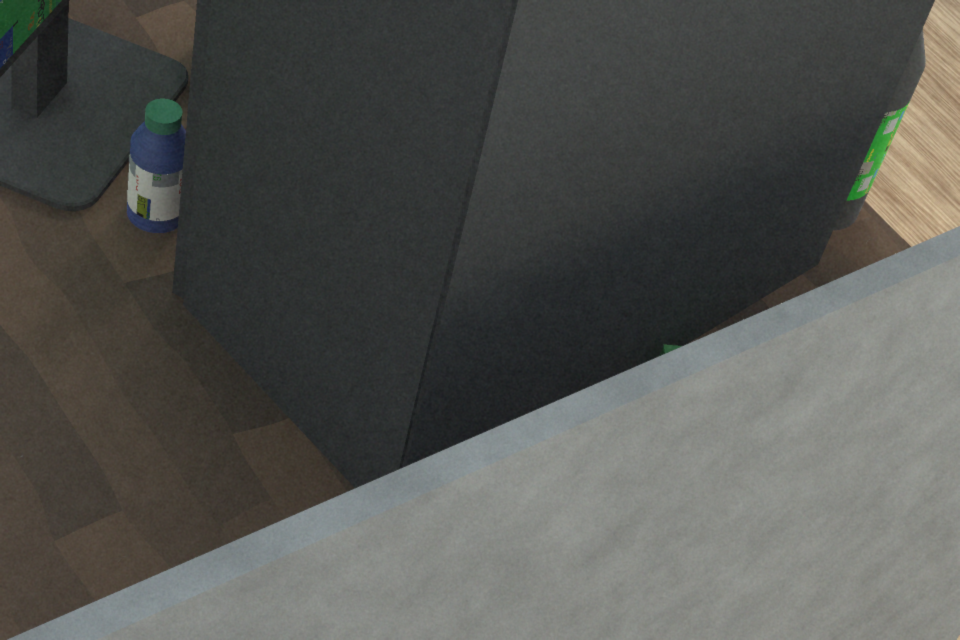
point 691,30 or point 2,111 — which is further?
point 2,111

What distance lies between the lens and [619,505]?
120.1 cm

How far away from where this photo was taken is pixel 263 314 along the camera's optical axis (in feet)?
4.922

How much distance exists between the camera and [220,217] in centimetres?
148.8

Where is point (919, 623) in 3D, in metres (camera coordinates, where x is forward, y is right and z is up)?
(1.828, 0.418, -0.289)

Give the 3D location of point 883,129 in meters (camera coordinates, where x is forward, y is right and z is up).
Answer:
(1.711, 0.359, 0.169)

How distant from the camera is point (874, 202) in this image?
296.5 centimetres

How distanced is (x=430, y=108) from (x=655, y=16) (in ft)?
0.520

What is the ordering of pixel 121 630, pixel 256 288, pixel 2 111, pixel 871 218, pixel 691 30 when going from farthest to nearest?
pixel 871 218 → pixel 2 111 → pixel 256 288 → pixel 691 30 → pixel 121 630

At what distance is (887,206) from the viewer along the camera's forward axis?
9.724 ft

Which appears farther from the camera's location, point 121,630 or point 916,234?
point 916,234

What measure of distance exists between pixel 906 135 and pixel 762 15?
1.811 metres

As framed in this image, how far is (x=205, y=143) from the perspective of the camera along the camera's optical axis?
1.457 metres

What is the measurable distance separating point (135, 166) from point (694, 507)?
1.952 feet

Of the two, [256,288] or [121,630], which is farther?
[256,288]

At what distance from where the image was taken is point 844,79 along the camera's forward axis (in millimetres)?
1522

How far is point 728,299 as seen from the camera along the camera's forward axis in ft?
5.476

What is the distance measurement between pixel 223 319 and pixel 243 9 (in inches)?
12.22

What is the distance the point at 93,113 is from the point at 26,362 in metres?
0.289

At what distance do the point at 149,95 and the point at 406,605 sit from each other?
772 millimetres

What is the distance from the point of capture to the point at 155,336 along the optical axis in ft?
5.159

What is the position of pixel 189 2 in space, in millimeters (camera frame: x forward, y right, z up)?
(1859, -281, 307)

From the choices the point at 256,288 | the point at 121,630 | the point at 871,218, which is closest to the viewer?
the point at 121,630
